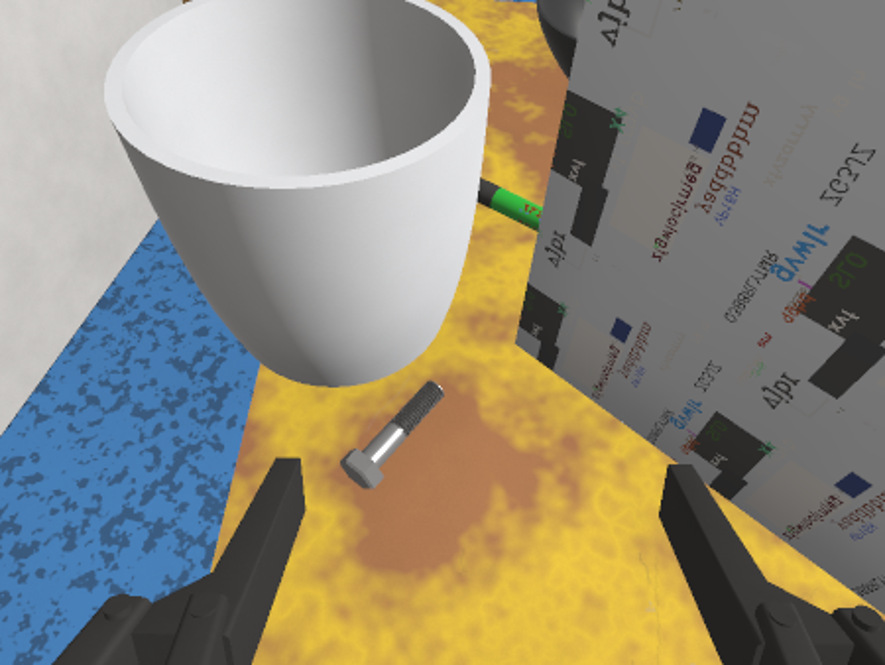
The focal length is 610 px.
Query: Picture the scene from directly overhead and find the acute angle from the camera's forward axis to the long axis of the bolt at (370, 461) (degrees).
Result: approx. 36°
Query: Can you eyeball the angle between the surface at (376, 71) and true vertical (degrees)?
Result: approx. 1°
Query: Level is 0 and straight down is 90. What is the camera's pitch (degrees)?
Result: approx. 54°
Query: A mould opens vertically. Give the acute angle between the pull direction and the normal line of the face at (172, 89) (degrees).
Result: approx. 89°
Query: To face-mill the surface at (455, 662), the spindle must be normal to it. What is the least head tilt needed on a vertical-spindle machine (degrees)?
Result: approx. 0°
